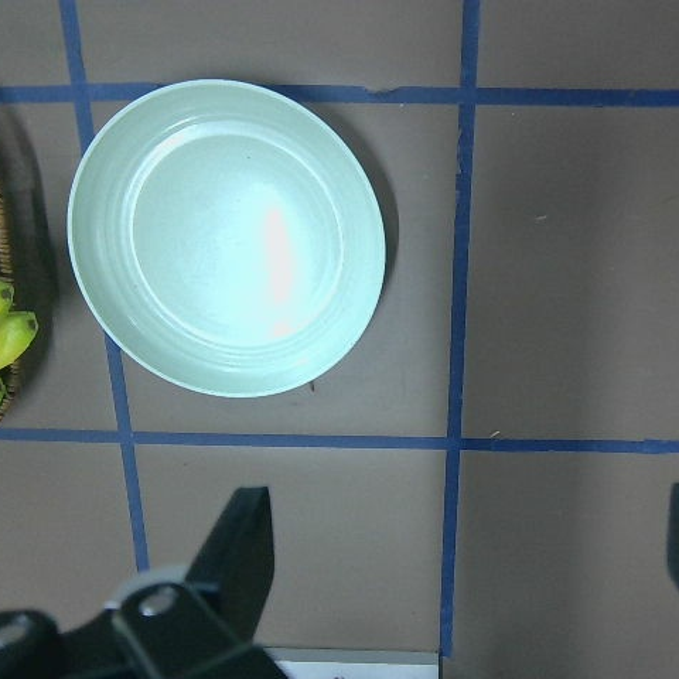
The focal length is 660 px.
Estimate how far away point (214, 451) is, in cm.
48.1
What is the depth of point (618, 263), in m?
0.432
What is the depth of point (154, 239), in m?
0.424
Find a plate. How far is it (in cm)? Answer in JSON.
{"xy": [227, 236], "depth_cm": 42.5}
